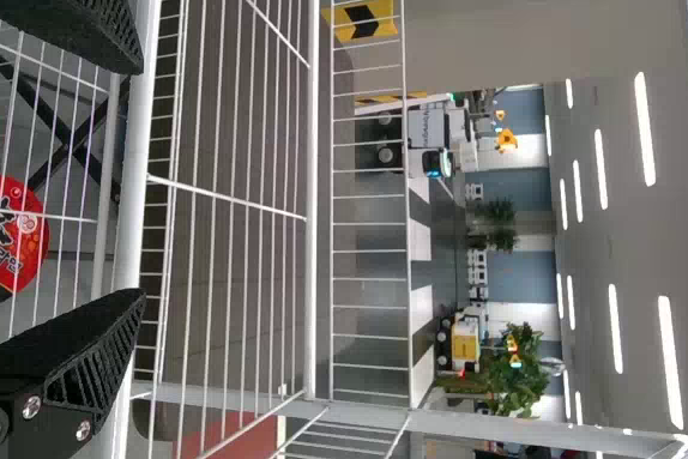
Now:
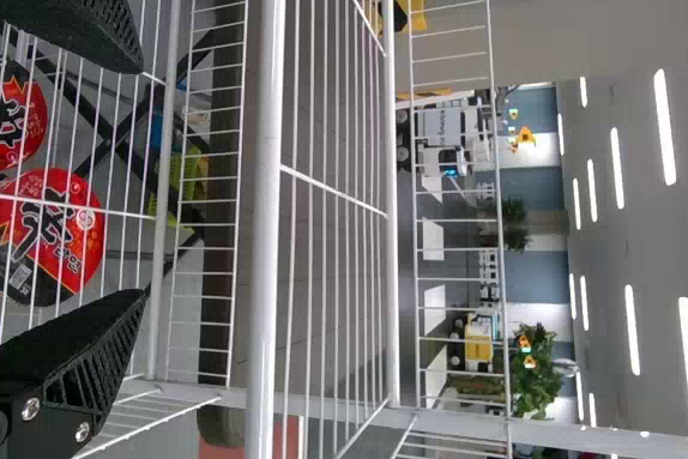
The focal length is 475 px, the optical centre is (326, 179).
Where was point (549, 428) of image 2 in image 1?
[533, 426]
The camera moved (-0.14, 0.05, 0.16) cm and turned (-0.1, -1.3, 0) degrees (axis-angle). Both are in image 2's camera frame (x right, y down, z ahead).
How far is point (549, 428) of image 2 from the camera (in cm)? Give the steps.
Match in image 1: (533, 426)
Lens distortion: small
Without the rotation = (533, 426) rotated by (0.1, 1.3, 0) degrees = (546, 427)
Disparity in x = 546 - 549 = -3 px, too small to triangulate
Depth: about 36.9 cm
